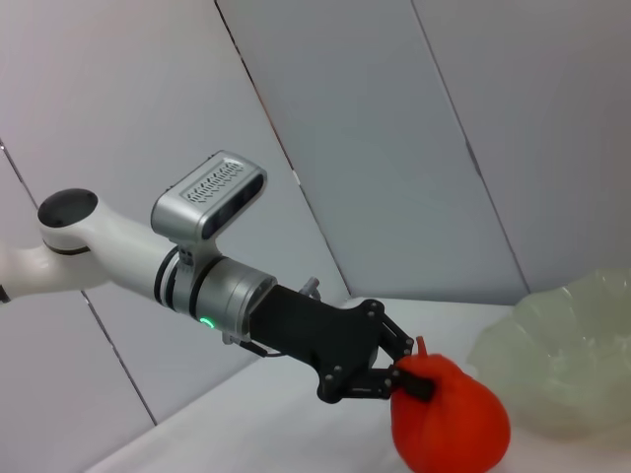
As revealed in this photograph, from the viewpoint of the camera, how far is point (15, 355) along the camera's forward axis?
2.752ft

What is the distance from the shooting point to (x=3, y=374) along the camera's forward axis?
0.83 meters

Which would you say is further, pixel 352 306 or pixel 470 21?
pixel 352 306

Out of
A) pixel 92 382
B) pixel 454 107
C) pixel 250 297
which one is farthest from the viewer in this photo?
pixel 92 382

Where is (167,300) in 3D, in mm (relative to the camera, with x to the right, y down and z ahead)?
(-130, 52, 503)

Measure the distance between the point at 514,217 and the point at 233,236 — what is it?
47.3 cm

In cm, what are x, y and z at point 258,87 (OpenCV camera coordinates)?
(-10.8, -25.8, 102.4)

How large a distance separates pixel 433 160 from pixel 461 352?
252 mm

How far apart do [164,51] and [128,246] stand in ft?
1.76

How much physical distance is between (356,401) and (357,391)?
0.903 ft

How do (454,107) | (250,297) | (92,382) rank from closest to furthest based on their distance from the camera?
(250,297)
(454,107)
(92,382)

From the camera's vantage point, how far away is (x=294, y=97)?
0.96 metres

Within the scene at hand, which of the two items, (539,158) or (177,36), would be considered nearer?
(539,158)

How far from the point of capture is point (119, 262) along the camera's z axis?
51.7 centimetres

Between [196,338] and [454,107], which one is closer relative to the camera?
[454,107]

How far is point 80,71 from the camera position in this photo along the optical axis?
89.1 cm

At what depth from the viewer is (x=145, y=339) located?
92.9 centimetres

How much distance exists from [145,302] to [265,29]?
1.520ft

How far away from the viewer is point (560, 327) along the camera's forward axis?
23.37 inches

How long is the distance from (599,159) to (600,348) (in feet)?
0.61

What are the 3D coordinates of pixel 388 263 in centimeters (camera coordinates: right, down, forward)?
(11.0, 4.2, 97.3)

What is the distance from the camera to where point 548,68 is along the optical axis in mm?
599

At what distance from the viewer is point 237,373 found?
3.210 ft
